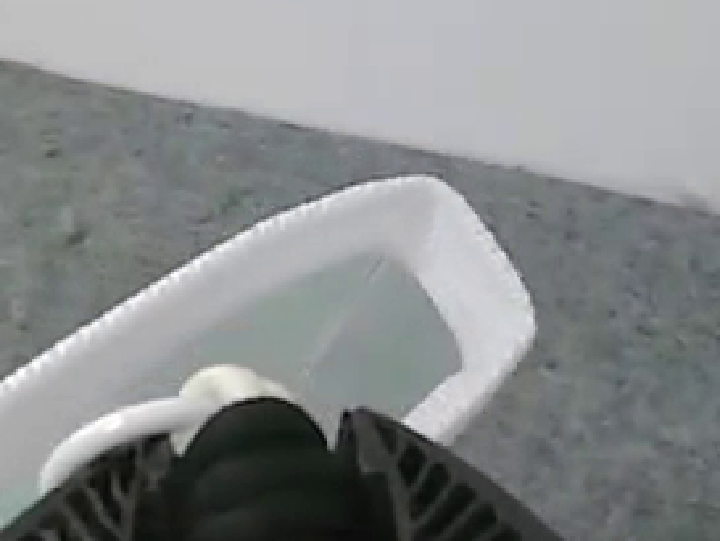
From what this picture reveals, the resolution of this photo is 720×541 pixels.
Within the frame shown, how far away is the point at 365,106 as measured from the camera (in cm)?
48.8

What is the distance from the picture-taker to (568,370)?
40.1 cm

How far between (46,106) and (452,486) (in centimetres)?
43.7

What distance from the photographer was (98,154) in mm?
493

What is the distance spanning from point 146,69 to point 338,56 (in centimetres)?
9.0

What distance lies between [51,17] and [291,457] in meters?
0.422

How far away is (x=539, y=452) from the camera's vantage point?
37.6 cm

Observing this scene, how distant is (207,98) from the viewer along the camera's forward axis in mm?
511

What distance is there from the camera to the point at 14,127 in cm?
50.6

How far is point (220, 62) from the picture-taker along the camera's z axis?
0.494 m

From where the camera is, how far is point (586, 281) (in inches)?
17.08

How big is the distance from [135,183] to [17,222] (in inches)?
1.92

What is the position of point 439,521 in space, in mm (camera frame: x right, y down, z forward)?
(7, 23, 110)

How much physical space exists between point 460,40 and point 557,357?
132 millimetres

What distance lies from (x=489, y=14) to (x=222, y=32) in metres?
0.112

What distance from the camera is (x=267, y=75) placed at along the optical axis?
0.491 meters

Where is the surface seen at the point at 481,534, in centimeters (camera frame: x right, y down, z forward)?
(1.1, 2.3, 10.7)

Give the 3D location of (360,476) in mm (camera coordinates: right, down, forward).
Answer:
(0, 21, 120)
